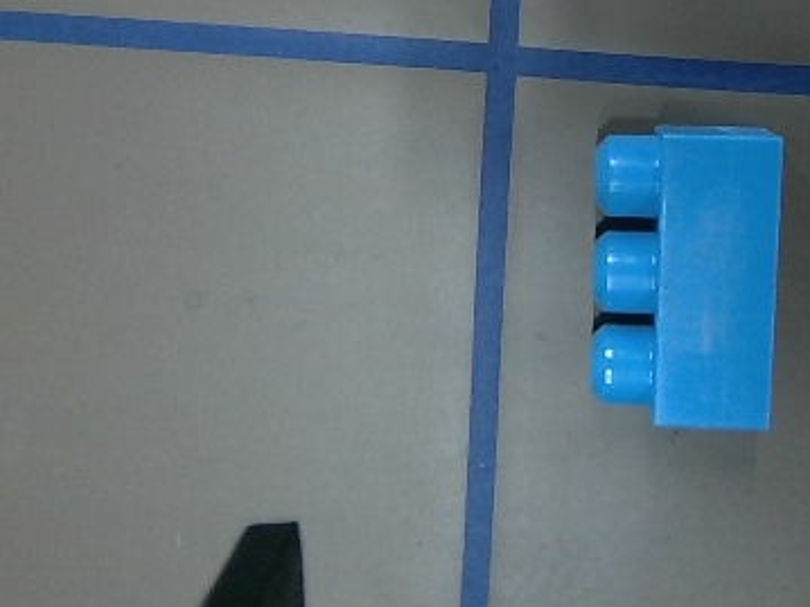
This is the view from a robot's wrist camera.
From the end effector fingertips to the blue block at pixel 689,305 it is 17.5 cm.
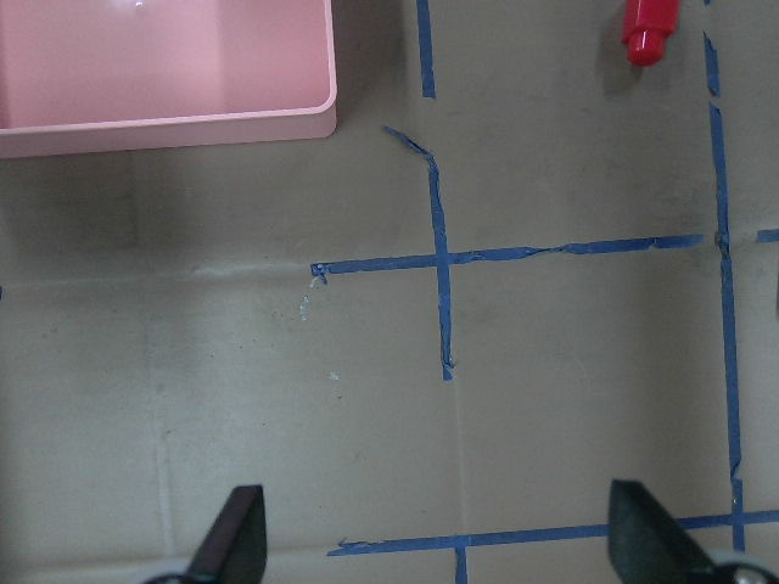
From the end effector fingertips to the red block at pixel 644,33 it is 42.5 cm.
